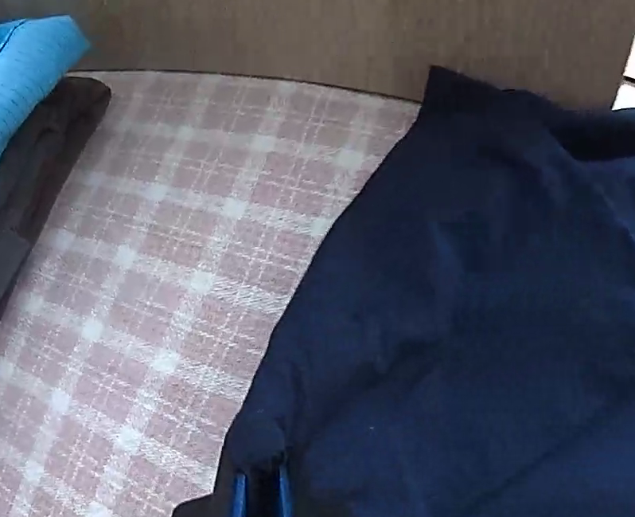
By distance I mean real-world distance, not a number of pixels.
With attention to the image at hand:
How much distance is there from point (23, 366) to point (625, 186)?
1.100 ft

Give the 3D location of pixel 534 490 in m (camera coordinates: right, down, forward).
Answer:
(0.085, 0.083, 0.157)

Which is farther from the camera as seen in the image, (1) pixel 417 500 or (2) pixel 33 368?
(2) pixel 33 368

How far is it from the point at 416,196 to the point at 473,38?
0.097 metres

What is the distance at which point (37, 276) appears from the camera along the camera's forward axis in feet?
0.875

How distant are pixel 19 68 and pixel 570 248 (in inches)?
11.42

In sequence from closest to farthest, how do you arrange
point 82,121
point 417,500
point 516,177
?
point 417,500, point 516,177, point 82,121

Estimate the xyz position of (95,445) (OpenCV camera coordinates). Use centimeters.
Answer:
(-11.2, 9.3, 21.7)

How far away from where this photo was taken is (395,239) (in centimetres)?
20.7

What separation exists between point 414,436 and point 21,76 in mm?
265

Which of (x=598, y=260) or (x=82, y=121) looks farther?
(x=82, y=121)

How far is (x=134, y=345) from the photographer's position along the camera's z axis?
24.1 centimetres

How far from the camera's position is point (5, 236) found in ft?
0.793

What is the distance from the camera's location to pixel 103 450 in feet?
0.706

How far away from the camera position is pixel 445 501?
16.0 centimetres

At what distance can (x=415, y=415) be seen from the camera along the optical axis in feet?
0.575

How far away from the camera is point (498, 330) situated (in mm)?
184

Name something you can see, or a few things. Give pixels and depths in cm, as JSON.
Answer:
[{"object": "navy garment", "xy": [579, 343], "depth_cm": 17.6}]
